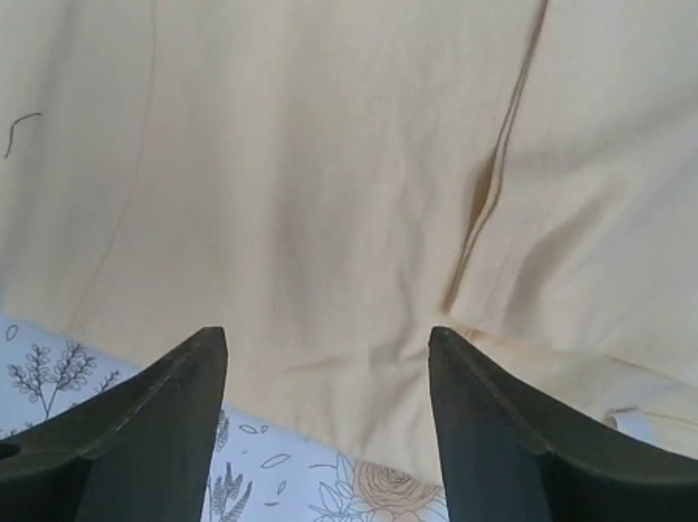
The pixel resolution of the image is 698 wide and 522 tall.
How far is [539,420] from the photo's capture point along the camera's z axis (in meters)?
0.088

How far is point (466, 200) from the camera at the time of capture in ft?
0.826

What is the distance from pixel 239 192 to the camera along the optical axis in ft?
0.781

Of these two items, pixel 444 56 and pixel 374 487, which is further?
pixel 374 487

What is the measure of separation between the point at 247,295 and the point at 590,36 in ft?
0.562

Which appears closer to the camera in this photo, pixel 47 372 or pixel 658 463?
pixel 658 463

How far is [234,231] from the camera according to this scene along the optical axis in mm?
241

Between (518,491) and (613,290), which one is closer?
(518,491)

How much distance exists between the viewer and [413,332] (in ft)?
0.860

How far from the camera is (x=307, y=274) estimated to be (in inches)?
9.83

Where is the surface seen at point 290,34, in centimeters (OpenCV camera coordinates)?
(-2.2, -8.5, 22.8)

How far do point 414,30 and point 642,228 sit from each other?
132mm

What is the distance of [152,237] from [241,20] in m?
0.089

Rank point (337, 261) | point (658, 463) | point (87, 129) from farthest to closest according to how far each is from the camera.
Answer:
point (337, 261)
point (87, 129)
point (658, 463)

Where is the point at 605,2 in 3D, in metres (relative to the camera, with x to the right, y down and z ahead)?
(0.101, -0.102, 0.240)

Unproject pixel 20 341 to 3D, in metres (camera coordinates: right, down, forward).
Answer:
(-0.131, 0.032, 0.237)

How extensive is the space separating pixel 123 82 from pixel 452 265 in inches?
5.84

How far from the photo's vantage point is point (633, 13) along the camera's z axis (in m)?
0.244

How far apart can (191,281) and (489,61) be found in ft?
0.481

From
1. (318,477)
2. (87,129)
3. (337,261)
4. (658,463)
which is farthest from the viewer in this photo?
(318,477)

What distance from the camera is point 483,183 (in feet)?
0.823

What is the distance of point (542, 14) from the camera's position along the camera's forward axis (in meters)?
0.239

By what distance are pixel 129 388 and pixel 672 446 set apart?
11.22 inches
